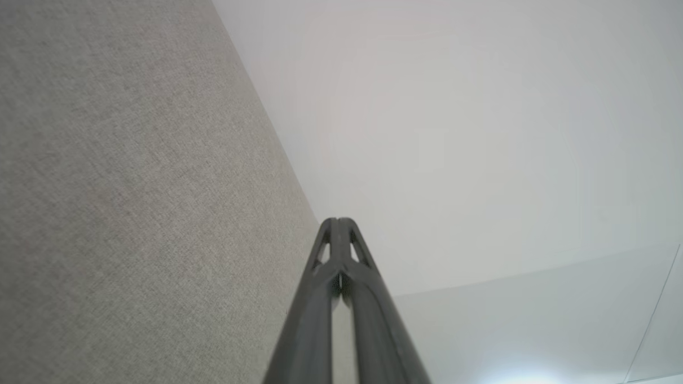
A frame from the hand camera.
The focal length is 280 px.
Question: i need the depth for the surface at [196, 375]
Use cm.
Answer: 18.2 cm

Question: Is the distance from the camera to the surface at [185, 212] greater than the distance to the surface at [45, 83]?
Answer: yep

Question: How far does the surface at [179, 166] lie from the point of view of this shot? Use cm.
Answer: 20.9 cm

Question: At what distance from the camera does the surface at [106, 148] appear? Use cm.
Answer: 16.0 cm

